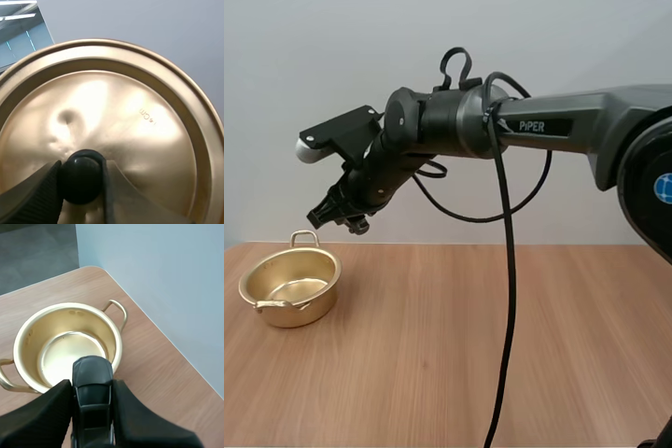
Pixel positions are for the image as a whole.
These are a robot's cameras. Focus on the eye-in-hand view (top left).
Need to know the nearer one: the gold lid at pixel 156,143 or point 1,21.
The gold lid at pixel 156,143 is closest.
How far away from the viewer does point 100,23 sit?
Its depth is about 57.2 centimetres.
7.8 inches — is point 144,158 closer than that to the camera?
Yes
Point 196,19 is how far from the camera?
Roughly 47.3 centimetres.
